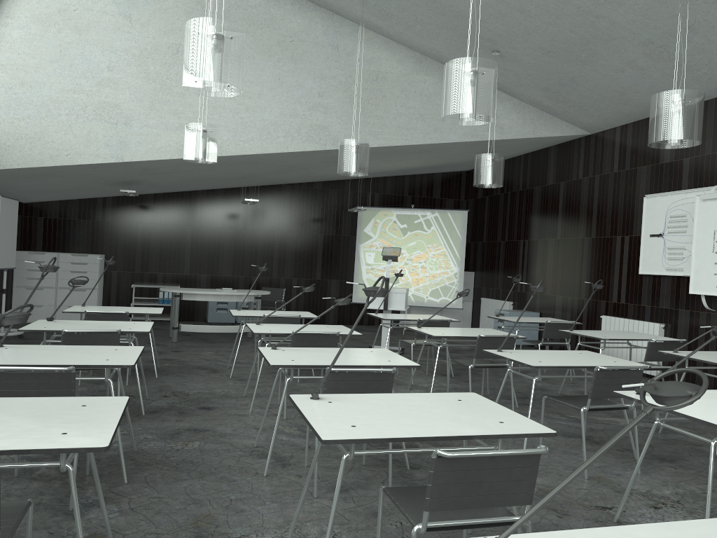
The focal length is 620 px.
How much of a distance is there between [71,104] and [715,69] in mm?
6980

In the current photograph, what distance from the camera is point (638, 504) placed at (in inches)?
135

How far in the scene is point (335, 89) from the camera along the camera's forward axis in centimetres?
794

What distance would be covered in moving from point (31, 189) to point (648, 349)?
27.0 ft

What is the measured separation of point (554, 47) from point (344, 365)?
16.8 feet

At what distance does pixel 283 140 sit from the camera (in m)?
7.75

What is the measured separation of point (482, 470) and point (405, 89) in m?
6.92

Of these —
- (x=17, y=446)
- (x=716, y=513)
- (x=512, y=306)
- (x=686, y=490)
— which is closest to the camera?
(x=17, y=446)

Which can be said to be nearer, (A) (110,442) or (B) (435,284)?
(A) (110,442)

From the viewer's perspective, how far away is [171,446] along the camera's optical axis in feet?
13.2

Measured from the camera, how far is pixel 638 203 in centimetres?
792

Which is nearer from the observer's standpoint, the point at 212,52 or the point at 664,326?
the point at 212,52

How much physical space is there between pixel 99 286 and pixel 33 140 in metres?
3.92

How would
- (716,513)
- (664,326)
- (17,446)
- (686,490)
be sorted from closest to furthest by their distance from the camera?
1. (17,446)
2. (716,513)
3. (686,490)
4. (664,326)

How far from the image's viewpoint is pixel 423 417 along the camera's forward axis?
2.46m

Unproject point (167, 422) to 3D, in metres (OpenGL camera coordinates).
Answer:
(-1.42, -1.14, -4.61)

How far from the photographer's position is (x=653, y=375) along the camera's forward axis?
752cm

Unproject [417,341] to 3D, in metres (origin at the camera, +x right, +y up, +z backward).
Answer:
(0.65, -0.80, -6.86)

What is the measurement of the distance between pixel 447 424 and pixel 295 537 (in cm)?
100

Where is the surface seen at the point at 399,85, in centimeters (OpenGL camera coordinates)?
(54, 242, -818)

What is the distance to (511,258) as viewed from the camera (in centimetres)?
1090

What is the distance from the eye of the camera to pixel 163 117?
24.2 feet
